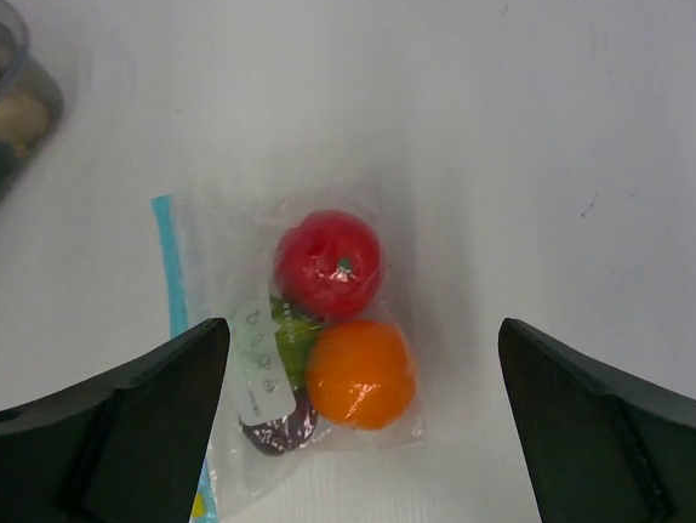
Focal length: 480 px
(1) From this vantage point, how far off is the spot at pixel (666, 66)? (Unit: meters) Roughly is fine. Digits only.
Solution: 0.39
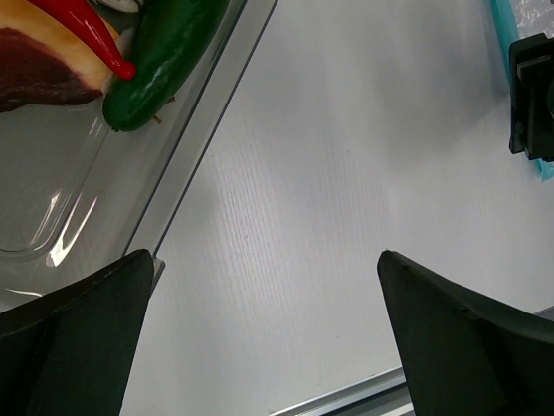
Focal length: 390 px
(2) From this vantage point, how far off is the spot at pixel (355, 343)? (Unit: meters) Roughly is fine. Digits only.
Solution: 0.36
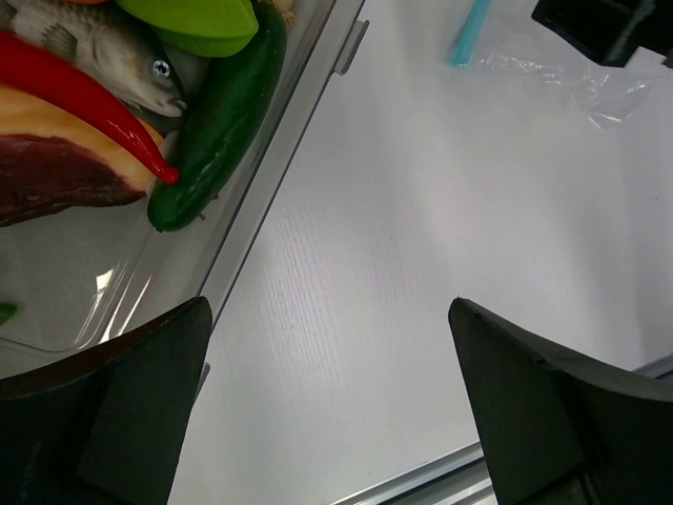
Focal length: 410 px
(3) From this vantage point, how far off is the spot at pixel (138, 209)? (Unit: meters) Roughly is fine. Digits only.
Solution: 0.29
